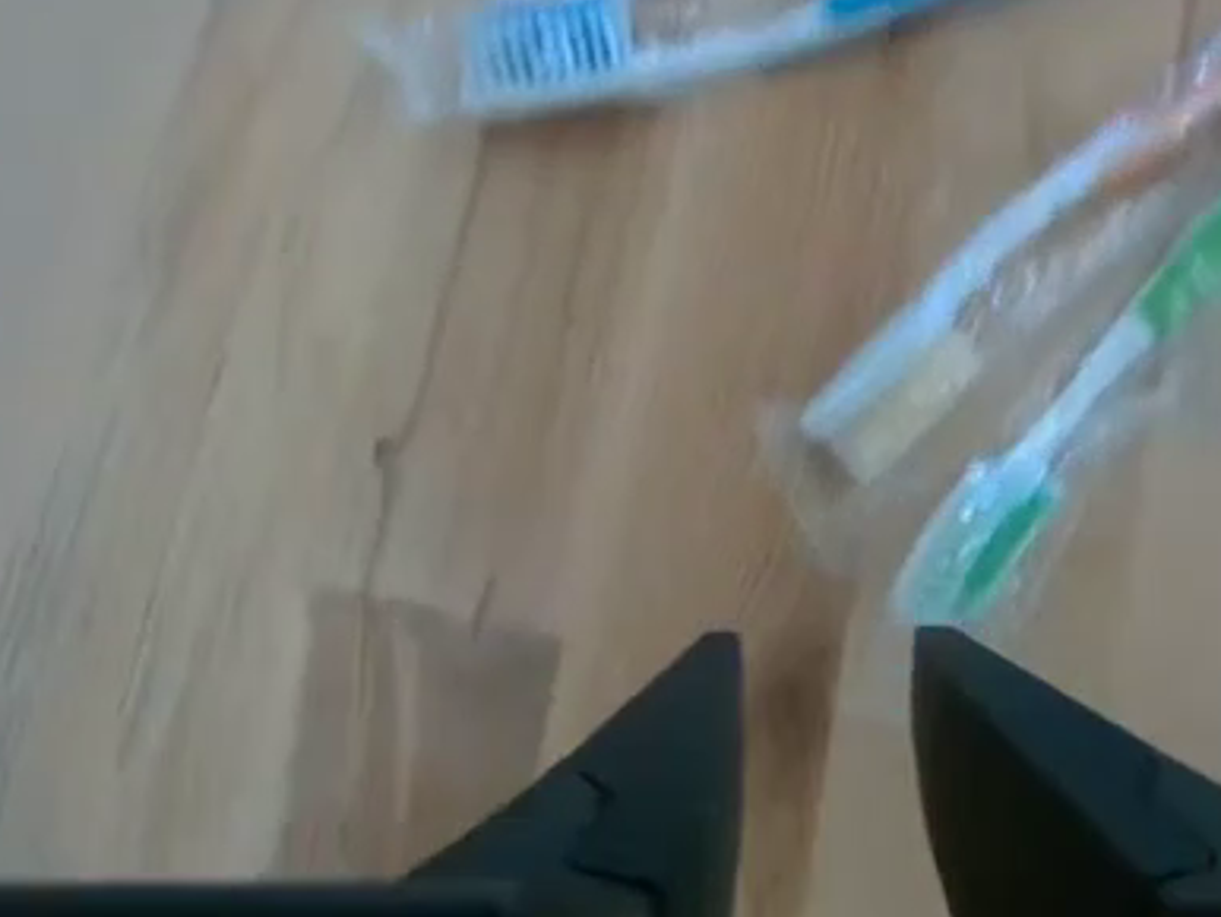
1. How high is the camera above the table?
The lens's height over the table is 6.5 inches.
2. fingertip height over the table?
The tool tip's height over the table is 2.1 inches.
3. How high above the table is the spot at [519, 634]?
The spot at [519, 634] is 0.0 inches above the table.
